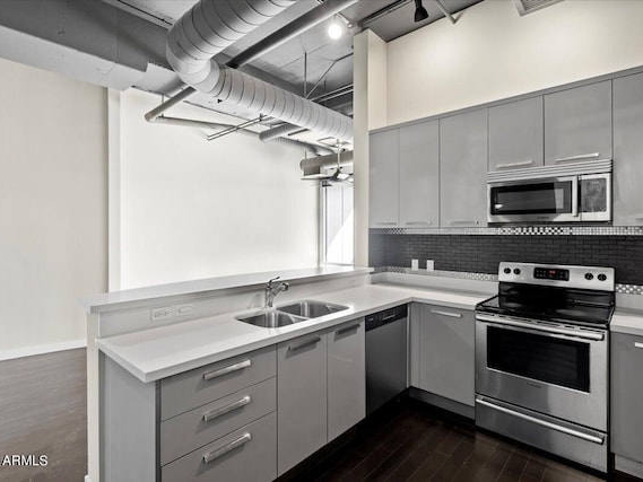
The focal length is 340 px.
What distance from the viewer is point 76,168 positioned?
4419mm

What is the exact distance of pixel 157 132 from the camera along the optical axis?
504cm

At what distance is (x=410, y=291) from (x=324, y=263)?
4735mm

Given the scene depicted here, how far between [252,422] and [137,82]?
11.2ft

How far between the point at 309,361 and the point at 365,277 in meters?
1.65

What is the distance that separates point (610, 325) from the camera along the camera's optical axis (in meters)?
1.96

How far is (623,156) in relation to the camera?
2.18 m

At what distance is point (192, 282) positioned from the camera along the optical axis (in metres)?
2.54

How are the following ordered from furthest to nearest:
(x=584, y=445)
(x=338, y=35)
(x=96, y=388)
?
(x=338, y=35) > (x=584, y=445) > (x=96, y=388)

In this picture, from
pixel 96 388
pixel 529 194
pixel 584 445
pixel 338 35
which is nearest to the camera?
pixel 96 388

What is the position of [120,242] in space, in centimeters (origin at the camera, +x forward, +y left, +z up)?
(472, 272, -2)

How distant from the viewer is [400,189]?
330 cm

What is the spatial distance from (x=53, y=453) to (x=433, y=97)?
4.17 m

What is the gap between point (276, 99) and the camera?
356 centimetres

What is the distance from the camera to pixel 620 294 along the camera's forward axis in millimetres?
2383

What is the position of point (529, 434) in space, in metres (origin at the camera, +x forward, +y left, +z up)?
(2.22, -1.36, -1.26)

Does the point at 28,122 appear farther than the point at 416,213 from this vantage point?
Yes

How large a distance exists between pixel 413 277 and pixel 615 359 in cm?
178

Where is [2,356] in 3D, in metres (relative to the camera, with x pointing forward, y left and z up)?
(3.96, 3.60, -1.31)

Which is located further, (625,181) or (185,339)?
(625,181)

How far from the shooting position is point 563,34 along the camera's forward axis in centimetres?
267

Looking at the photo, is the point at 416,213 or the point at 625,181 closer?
the point at 625,181

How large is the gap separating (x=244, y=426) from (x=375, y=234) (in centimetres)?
243
